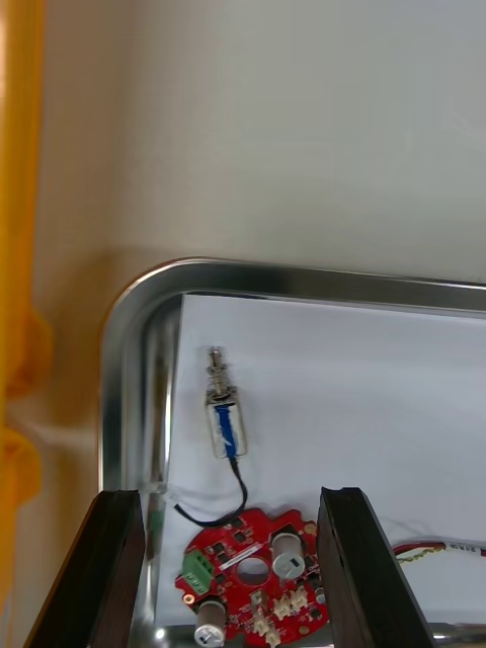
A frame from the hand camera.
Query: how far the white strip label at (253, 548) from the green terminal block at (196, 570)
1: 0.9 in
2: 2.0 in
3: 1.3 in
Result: 3
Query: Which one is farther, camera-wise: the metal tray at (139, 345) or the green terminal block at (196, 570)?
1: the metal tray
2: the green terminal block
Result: 2
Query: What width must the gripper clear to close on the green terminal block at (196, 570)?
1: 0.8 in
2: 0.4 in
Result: 1
